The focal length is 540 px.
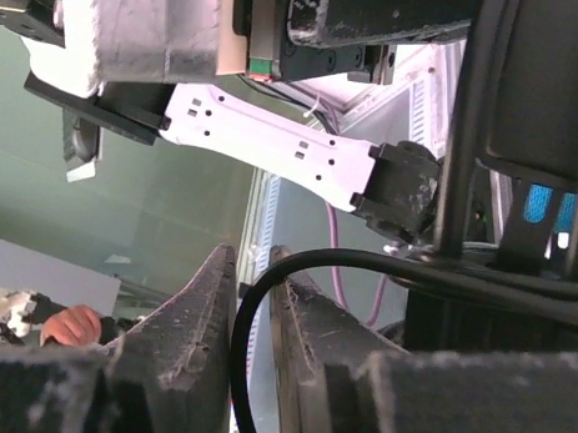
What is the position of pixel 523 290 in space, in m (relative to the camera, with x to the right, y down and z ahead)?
(0.045, 0.014, 0.107)

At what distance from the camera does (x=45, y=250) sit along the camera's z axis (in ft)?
6.833

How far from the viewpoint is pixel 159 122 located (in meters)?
0.481

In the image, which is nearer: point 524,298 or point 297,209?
point 524,298

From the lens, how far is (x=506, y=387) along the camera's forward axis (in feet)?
0.109

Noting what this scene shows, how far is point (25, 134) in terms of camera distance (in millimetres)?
1545

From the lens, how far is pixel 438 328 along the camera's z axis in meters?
0.119

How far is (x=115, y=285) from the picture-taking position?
216.9 cm

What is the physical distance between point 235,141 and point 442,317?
1.265 feet

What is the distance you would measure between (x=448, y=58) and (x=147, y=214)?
1.409m

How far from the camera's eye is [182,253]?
2103 millimetres

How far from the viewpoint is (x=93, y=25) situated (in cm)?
8.3

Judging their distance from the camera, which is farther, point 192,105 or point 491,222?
point 491,222

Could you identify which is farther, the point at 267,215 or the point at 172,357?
the point at 267,215

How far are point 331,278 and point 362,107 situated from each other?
0.934 ft

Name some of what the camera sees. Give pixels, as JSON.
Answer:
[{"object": "cable", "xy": [470, 288]}]

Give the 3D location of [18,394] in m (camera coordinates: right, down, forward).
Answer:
(-0.016, 0.011, 0.032)

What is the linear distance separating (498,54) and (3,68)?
1.517 meters
